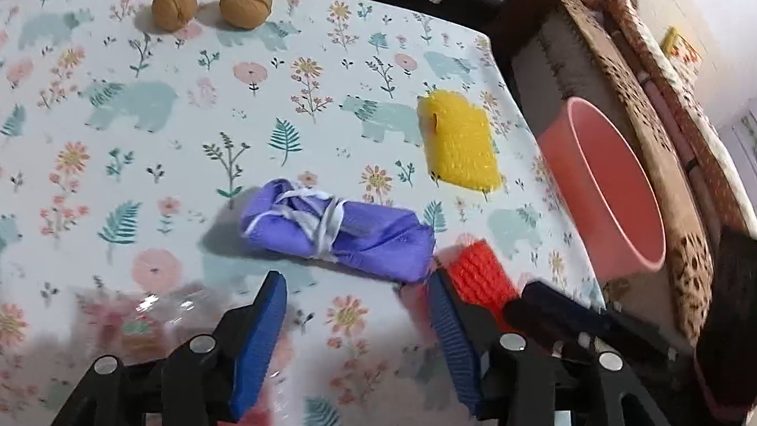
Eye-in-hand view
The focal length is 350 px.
The estimated width of the crumpled purple bag is 1.2 inches.
The table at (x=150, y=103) lies at a distance from the crumpled purple bag at (x=341, y=229) of about 5.2 inches.
